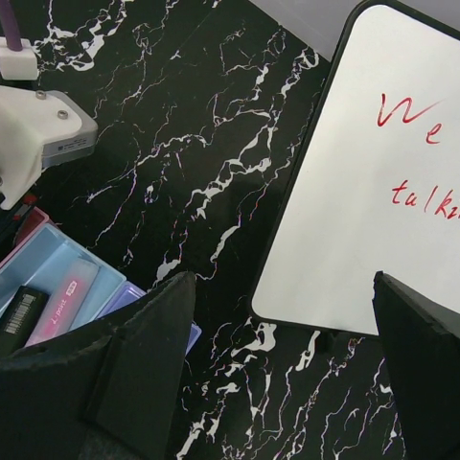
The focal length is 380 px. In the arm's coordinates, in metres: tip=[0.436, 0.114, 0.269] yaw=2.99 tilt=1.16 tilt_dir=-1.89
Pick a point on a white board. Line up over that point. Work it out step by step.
White board: at (343, 230)
Spot straight below the gripper: (195, 313)
Gap right in the picture ≈ 0.117 m
Gap up in the picture ≈ 0.073 m
Picture right, in the arm's axes = (cos(yaw), sin(yaw)) = (cos(2.99), sin(2.99)) = (-0.989, 0.151)
Picture up, in the arm's axes = (-sin(yaw), cos(yaw)) = (-0.151, -0.989)
Move = gap right × picture right + gap up × picture up = 0.117 × (-0.989, 0.151) + 0.073 × (-0.151, -0.989) = (-0.127, -0.055) m
Target = tip + move = (0.436, 0.114) + (-0.127, -0.055) = (0.309, 0.059) m
Distance to move = √((-0.127)² + (-0.055)²) = 0.138 m
Lined up before the move (within 0.02 m)? 0.138 ≥ 0.02, so no
